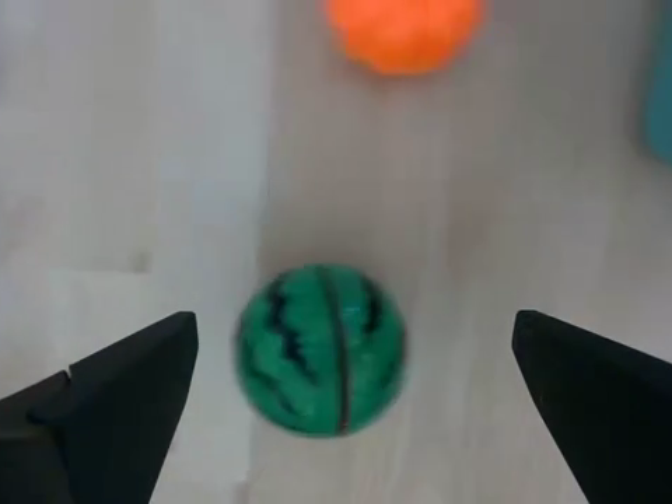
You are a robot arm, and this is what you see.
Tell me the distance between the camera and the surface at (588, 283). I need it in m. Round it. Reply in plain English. The estimated depth of the surface at (588, 283) from the camera is 0.19 m.
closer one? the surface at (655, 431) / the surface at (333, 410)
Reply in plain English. In the comparison between the surface at (655, 431) and the surface at (333, 410), the closer to the camera is the surface at (655, 431).
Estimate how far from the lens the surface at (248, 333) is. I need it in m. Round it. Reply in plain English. The depth at the surface at (248, 333) is 0.15 m.
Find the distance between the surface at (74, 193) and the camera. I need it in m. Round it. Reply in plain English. From the look of it, the surface at (74, 193) is 0.19 m from the camera.
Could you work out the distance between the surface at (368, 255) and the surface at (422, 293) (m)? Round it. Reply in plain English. From the surface at (368, 255) to the surface at (422, 293) it is 0.03 m.
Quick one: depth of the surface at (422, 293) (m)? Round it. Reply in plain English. The camera sees the surface at (422, 293) at a depth of 0.19 m.
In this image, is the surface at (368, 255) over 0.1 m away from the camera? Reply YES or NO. YES
